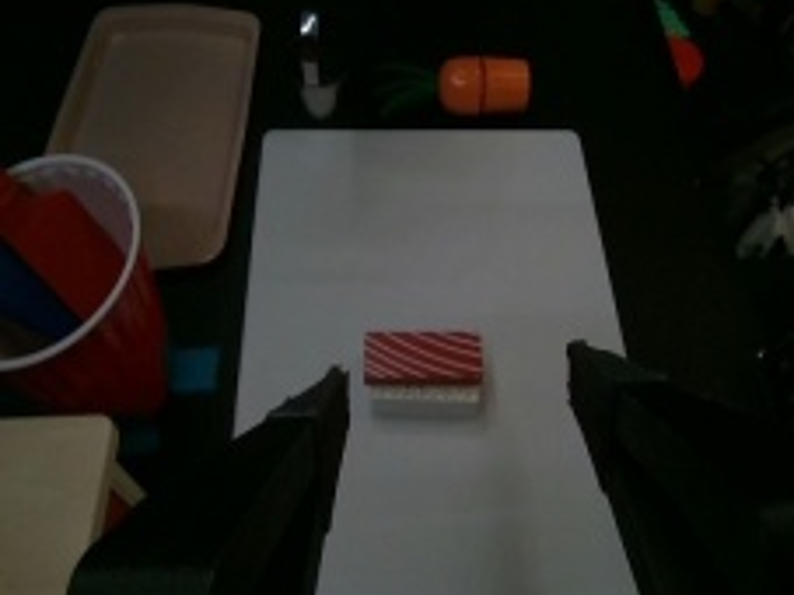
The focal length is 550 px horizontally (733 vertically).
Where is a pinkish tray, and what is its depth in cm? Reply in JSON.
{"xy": [159, 96], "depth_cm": 46.7}
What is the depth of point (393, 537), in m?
0.33
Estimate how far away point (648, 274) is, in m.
0.42
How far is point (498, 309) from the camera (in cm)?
40.0
